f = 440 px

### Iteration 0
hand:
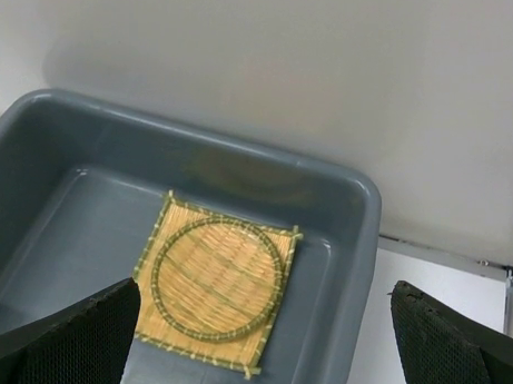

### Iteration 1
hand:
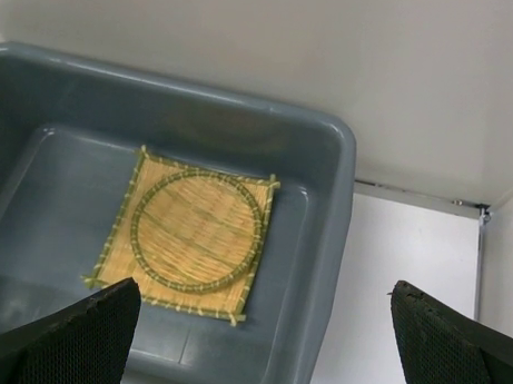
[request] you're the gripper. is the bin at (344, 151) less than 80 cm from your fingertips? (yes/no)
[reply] yes
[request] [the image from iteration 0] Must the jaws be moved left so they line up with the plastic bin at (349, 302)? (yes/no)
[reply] no
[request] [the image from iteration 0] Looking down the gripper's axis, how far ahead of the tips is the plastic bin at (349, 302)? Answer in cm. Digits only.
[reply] 16.1
